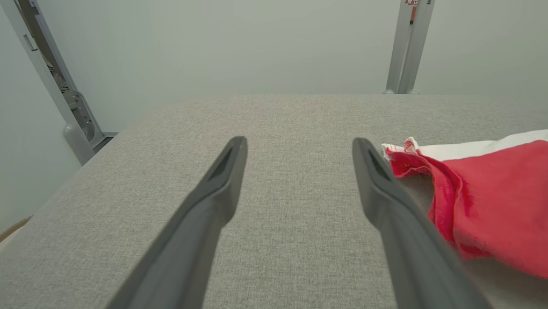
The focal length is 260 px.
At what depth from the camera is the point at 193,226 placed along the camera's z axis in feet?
0.232

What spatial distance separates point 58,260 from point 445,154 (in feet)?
1.236

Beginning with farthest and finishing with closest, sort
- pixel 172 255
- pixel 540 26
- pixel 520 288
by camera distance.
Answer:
pixel 540 26 > pixel 520 288 > pixel 172 255

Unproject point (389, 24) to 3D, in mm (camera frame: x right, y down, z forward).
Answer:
(288, -323, 609)

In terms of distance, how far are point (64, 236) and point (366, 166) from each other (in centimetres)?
29.4

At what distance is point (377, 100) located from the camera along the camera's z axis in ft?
1.331

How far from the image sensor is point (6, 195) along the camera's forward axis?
0.535 metres

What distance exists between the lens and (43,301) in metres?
0.210

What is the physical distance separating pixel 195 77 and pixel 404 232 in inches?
31.48

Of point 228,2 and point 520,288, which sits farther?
point 228,2

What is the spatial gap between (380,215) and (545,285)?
20.5 centimetres

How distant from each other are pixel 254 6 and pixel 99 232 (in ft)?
1.935

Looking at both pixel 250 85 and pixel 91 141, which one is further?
pixel 91 141

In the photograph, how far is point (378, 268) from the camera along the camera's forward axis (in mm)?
201

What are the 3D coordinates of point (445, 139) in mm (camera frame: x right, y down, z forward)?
(210, -18, 306)

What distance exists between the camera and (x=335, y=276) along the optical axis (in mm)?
201

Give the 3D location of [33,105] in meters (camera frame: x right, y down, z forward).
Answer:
(-0.527, -0.107, 0.575)

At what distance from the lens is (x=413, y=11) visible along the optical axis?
0.585 m

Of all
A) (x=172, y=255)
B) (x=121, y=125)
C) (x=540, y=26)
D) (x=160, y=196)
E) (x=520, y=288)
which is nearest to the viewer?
(x=172, y=255)

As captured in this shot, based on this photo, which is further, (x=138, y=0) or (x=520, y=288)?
(x=138, y=0)

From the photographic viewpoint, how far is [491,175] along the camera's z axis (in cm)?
20.8

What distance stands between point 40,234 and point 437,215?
1.173ft

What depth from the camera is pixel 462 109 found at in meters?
0.368
